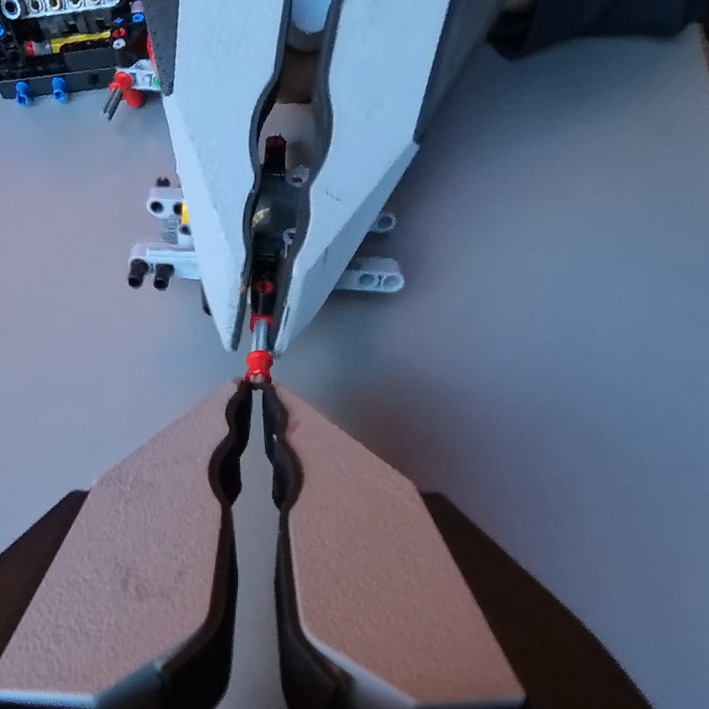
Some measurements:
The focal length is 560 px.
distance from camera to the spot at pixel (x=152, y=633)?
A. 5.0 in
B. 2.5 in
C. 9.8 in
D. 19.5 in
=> B.
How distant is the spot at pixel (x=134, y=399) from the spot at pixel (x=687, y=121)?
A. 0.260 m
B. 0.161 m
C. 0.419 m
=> A.
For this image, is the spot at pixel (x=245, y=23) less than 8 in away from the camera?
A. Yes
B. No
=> A.
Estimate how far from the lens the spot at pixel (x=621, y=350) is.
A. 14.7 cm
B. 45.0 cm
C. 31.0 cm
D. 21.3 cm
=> D.
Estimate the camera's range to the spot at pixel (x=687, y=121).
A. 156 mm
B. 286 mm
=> B.
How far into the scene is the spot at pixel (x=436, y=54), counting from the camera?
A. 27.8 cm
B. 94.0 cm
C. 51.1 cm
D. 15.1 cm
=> D.
